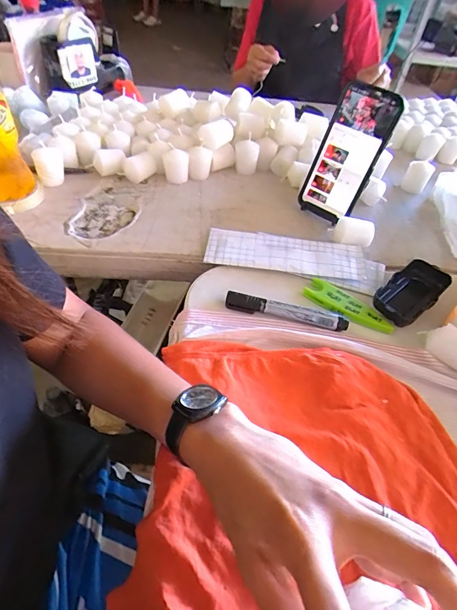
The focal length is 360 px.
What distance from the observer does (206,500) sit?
0.273 metres

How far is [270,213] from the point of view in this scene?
20.83 inches

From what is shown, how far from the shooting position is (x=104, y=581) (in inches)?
13.96

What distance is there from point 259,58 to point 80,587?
1.059 meters

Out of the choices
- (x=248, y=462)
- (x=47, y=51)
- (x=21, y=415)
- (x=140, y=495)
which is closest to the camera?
(x=248, y=462)

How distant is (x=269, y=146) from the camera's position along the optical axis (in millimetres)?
592

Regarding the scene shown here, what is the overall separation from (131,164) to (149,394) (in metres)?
0.404

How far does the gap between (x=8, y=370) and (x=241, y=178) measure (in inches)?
17.53

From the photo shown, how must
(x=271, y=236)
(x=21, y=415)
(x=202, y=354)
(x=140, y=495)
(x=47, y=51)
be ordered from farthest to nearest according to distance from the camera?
(x=47, y=51), (x=271, y=236), (x=140, y=495), (x=202, y=354), (x=21, y=415)

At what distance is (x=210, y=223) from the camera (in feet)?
1.636

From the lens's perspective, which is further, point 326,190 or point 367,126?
point 326,190

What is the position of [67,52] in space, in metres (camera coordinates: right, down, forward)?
(-0.298, -0.467, 0.667)

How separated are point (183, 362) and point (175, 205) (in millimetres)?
261

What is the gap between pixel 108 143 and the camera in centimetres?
56.8

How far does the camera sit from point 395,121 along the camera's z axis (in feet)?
1.447

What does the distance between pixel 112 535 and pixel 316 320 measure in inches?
12.24

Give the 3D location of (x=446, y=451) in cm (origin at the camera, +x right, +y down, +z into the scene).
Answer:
(19.0, 12.8, 31.5)

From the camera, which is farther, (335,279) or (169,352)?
(335,279)

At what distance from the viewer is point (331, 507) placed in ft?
0.569

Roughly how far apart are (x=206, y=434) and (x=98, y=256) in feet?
0.995

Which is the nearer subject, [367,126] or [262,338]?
[262,338]

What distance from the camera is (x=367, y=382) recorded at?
0.345 m

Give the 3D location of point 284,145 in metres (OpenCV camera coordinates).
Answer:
(0.095, -0.269, 0.611)
